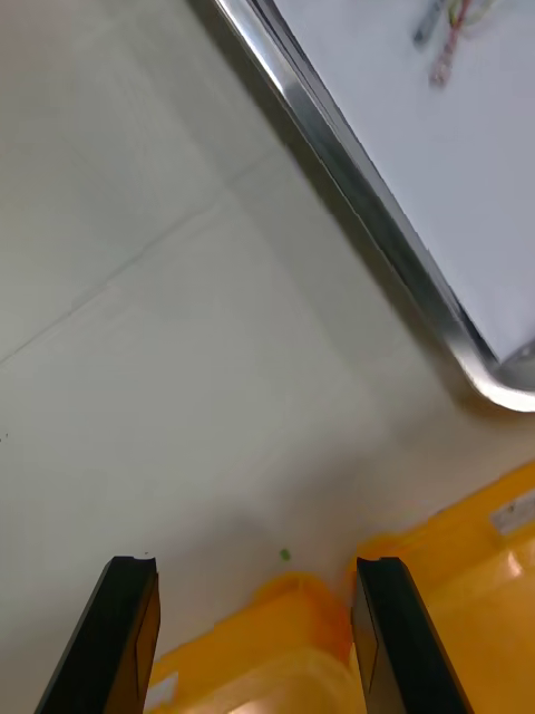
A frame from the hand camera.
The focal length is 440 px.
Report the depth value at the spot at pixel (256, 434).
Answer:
In this image, the depth of the spot at pixel (256, 434) is roughly 24.9cm.
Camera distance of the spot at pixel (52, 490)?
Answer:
Relative to the camera, the spot at pixel (52, 490) sits at a depth of 26.6cm.
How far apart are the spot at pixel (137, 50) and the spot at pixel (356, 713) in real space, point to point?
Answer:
The direct distance between the spot at pixel (137, 50) and the spot at pixel (356, 713) works out to 33.7cm.
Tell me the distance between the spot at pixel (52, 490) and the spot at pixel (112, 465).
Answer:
The vector from the spot at pixel (52, 490) to the spot at pixel (112, 465) has a length of 4.2cm.
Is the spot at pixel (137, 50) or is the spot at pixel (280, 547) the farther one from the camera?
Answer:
For the spot at pixel (137, 50) versus the spot at pixel (280, 547), the deeper object is the spot at pixel (280, 547).
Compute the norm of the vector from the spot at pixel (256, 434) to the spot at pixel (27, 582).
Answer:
The spot at pixel (256, 434) and the spot at pixel (27, 582) sit about 17.9cm from each other.
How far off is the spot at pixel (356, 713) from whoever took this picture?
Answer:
The spot at pixel (356, 713) is at a depth of 20.6cm.
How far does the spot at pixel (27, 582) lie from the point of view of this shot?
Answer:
The camera is separated from the spot at pixel (27, 582) by 27.7cm.
